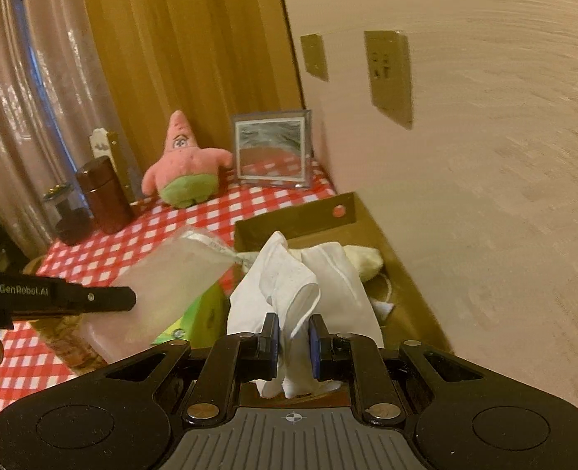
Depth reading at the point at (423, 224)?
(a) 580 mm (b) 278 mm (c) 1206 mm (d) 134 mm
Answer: (b)
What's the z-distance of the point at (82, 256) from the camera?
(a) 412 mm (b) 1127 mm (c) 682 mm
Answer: (c)
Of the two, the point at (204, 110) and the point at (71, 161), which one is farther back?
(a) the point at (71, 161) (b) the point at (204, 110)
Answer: (a)
